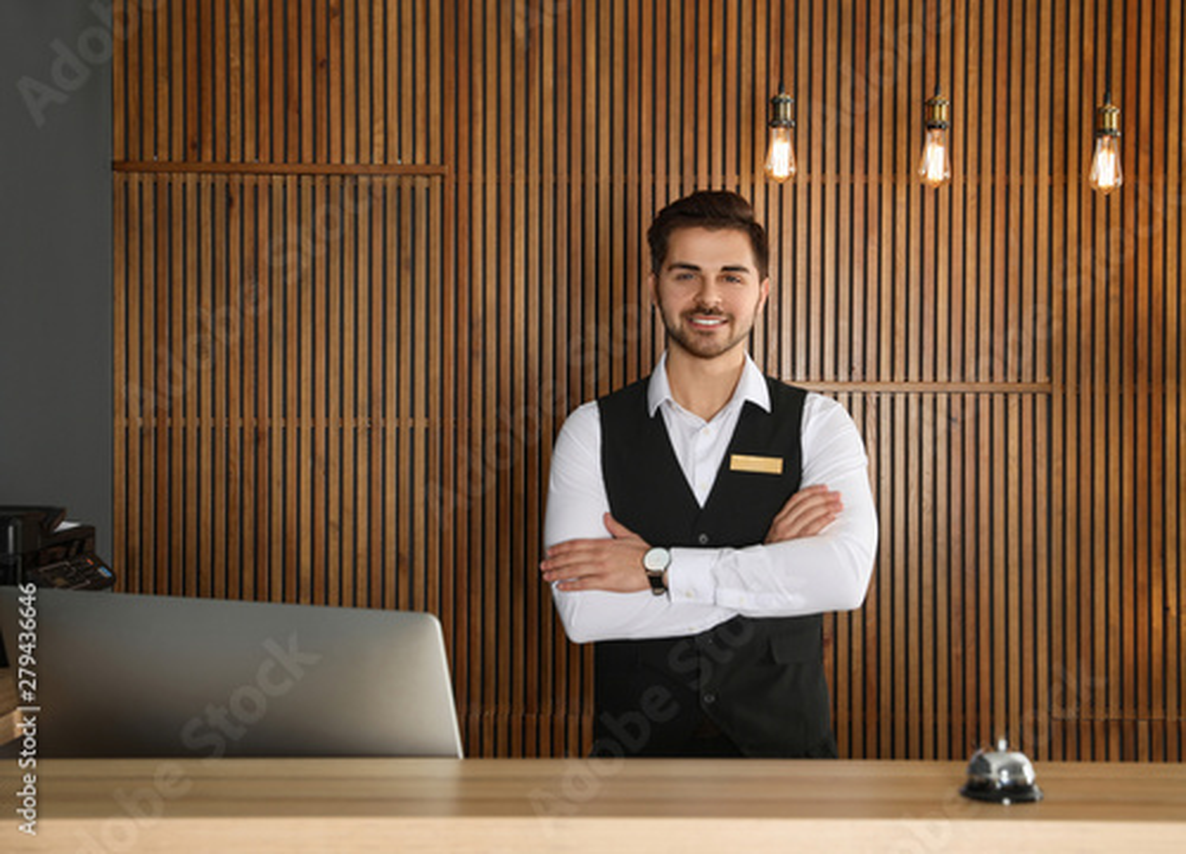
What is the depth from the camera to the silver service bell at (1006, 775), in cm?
162.3
